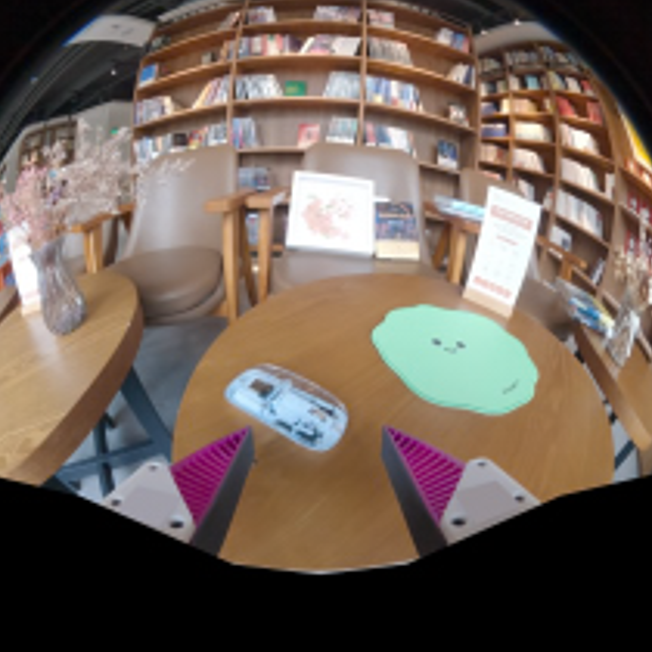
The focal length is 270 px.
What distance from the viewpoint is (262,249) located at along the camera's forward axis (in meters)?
0.771

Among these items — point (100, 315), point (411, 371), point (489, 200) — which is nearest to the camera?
point (411, 371)

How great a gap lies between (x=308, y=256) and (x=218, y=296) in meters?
0.305

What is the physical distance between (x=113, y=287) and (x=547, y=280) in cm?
311.5

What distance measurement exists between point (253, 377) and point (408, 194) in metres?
0.944

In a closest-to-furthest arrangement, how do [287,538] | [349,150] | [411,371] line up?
[287,538] < [411,371] < [349,150]

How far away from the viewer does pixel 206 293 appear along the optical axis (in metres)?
0.705

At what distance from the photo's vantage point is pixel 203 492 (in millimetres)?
82

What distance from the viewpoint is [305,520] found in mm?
155

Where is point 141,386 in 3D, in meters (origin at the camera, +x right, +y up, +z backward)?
(-0.401, -0.131, -0.480)

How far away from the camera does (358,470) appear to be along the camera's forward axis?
193 mm

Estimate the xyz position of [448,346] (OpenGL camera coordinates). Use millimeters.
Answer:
(162, -26, -334)

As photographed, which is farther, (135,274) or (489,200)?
(135,274)

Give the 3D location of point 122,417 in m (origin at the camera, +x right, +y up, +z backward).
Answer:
(-0.711, -0.321, -0.708)

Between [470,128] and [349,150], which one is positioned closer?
[349,150]

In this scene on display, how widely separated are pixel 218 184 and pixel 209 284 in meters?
0.453

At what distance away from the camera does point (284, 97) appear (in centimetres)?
125.8

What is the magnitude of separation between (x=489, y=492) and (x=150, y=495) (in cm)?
12.7

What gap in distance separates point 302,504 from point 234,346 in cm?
19.9

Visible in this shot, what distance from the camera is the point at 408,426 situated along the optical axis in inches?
9.08

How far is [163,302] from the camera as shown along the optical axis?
0.602 metres

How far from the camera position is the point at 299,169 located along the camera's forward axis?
5.904 ft

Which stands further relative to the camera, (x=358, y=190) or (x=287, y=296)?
(x=358, y=190)
